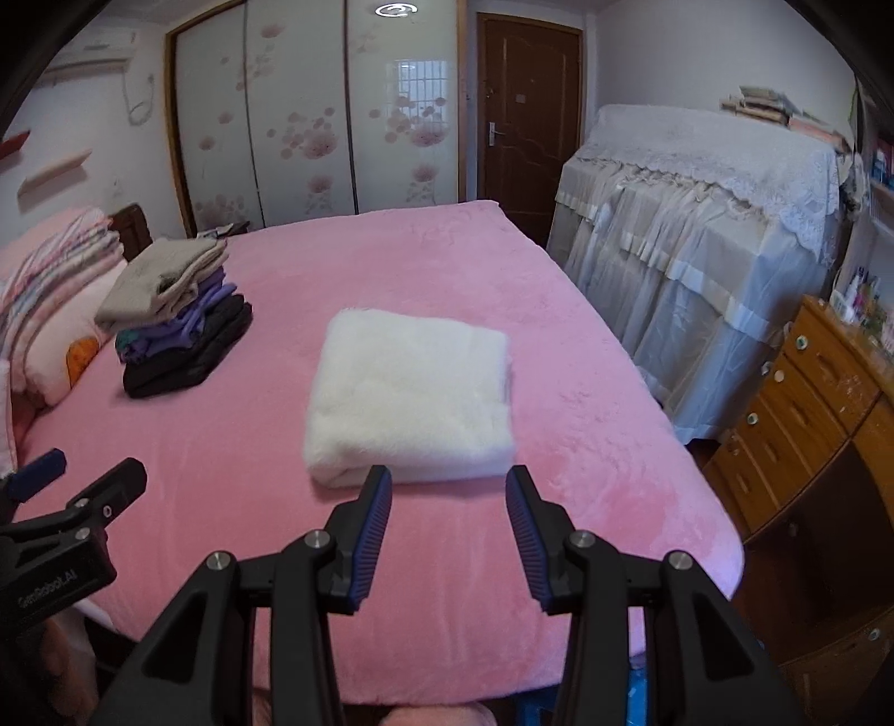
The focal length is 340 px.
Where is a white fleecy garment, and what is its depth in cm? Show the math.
Position in the image: (405, 394)
Endpoints: (310, 400), (508, 388)
Apparent span = √((508 - 310)² + (400 - 388)²) = 198 px
True span ≈ 26.3 cm
Distance = focal length · true span / apparent span = 340 · 26.3 / 198 = 45.2 cm
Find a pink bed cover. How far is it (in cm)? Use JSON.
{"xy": [448, 626], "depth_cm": 28.4}
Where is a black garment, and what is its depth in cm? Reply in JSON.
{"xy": [169, 371], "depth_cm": 53.0}
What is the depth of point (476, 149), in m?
2.30
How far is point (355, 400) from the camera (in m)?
0.41
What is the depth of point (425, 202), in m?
2.08
